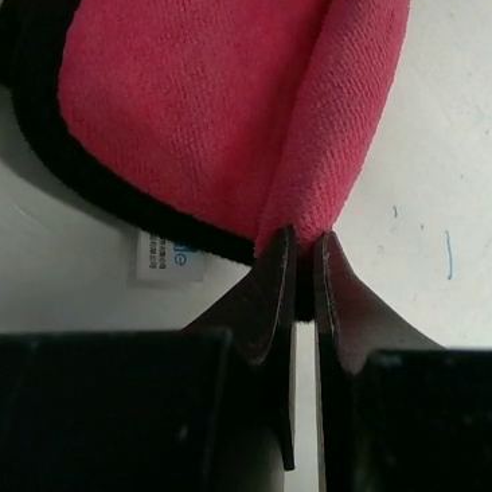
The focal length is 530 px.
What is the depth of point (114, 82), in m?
0.15
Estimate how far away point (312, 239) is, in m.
0.14
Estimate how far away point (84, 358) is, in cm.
3.3
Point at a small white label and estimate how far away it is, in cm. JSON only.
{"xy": [163, 260], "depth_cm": 16.7}
